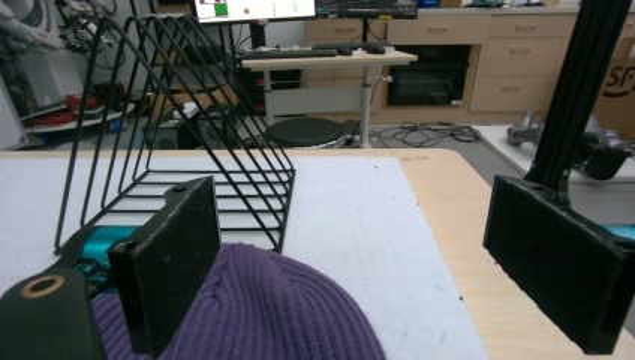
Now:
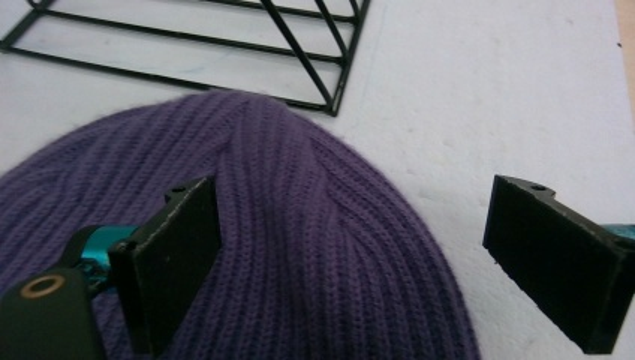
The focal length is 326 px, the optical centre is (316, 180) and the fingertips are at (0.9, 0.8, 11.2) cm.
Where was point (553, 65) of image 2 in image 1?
[389, 216]
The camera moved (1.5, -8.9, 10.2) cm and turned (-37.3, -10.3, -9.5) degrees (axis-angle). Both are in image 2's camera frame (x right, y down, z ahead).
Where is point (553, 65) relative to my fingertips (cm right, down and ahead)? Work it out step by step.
Same point in image 1: (389, 216)
Lens distortion: small
With the camera's turn undone = (389, 216) rotated by (37.3, 10.3, 9.5) degrees = (484, 1)
Parallax in x = 484 - 553 = -69 px
Pixels from centre = 484 - 316 = 168 px
Depth = (focal length · move right - pixels from centre · move ahead) / parallax = (326 · 1.5 - 168 · 10.2) / (-69) = (489 - 1713.6) / (-69) = -1224.6 / (-69) = 17.7 cm
Right of the camera = (x - centre x) · depth / focal length = (553 - 316) · 17.7 / 326 = 12.9 cm
Down from the camera = (y - centre y) · depth / focal length = (65 - 180) · 17.7 / 326 = -6.2 cm
Offset = (right, down, depth) - fingertips = (12.9, -6.2, 17.7) - (0.9, 0.8, 11.2) = (12.0, -7.0, 6.5) cm
Is that point where the fingertips would close? no
